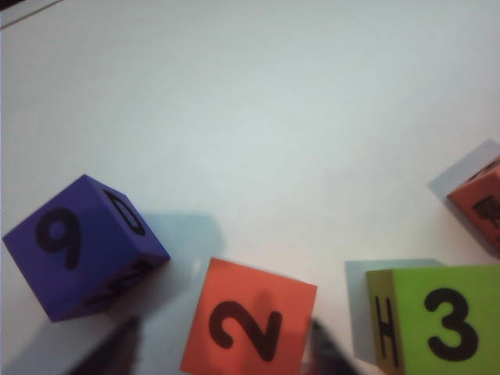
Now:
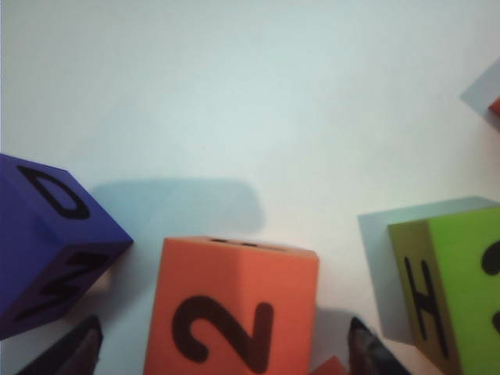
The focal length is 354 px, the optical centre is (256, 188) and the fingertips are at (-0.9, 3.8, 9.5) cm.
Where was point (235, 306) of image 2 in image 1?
[255, 312]
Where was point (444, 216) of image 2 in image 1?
[404, 268]
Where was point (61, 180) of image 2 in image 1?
[125, 203]
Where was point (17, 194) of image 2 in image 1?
[108, 212]
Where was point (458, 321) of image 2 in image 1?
[406, 340]
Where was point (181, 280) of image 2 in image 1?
[220, 289]
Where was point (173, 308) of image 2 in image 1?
[212, 308]
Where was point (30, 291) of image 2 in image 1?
[103, 285]
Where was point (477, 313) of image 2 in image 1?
[419, 337]
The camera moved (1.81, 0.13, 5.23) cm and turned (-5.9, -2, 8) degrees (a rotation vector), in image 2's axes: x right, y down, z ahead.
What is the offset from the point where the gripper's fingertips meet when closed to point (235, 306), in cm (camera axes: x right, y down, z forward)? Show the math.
Same point in image 1: (255, 312)
Lens distortion: small
Without the rotation = (255, 312) rotated by (5.9, 2, -8) degrees = (281, 271)
Shift in x = 281 - 235 = 46 px
Pixels from centre = 281 - 256 = 25 px
Depth = (focal length * move right - pixels from centre * move ahead) / shift = (354 * 1.81 - 25 * 5.23) / 46 = (640.74 - 130.75) / 46 = 509.99 / 46 = 11.1 cm
Right of the camera = (x - centre x) * depth / focal length = (235 - 256) * 11.1 / 354 = -0.7 cm
Down from the camera = (y - centre y) * depth / focal length = (306 - 188) * 11.1 / 354 = 3.7 cm
From the fingertips = (right, down, depth) - fingertips = (-0.7, 3.7, 11.1) - (-0.9, 3.8, 9.5) = (0.2, -0.1, 1.6) cm
Between the fingers? maybe
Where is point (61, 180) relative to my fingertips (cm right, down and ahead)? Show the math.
Same point in image 1: (125, 203)
Lens distortion: small
Without the rotation = (125, 203) rotated by (5.9, 2, -8) degrees = (140, 184)
Shift in x = 140 - 61 = 79 px
Pixels from centre = 140 - 256 = -116 px
Depth = (focal length * move right - pixels from centre * move ahead) / shift = (354 * 1.81 - (-116) * 5.23) / 79 = (640.74 - (-606.68)) / 79 = 1247.42 / 79 = 15.8 cm
Right of the camera = (x - centre x) * depth / focal length = (61 - 256) * 15.8 / 354 = -8.7 cm
Down from the camera = (y - centre y) * depth / focal length = (180 - 188) * 15.8 / 354 = -0.4 cm
From the fingertips = (right, down, depth) - fingertips = (-8.7, -0.4, 15.8) - (-0.9, 3.8, 9.5) = (-7.8, -4.2, 6.3) cm
Between the fingers? no
